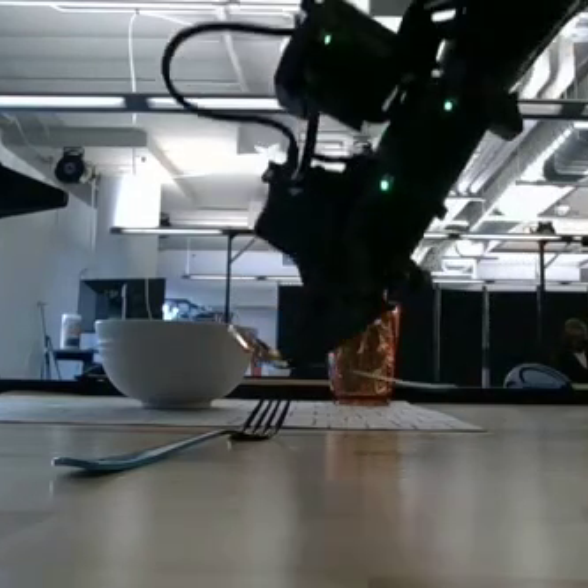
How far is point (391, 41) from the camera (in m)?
0.371
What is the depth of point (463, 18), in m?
0.337
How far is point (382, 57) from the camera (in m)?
0.350
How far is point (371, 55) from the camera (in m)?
0.350
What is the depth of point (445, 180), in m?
0.367
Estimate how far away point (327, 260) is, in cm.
29.9
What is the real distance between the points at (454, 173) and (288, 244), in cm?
12.7
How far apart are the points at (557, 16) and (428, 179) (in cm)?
12.5
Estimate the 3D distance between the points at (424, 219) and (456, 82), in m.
0.084
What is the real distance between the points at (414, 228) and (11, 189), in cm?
27.9
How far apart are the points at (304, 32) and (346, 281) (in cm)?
16.0
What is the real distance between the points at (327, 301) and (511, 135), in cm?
15.8
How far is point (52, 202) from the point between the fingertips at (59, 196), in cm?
0.9
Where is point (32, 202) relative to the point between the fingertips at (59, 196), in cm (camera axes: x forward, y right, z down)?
-1.2, -1.3, 0.6
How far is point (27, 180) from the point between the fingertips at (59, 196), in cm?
2.3
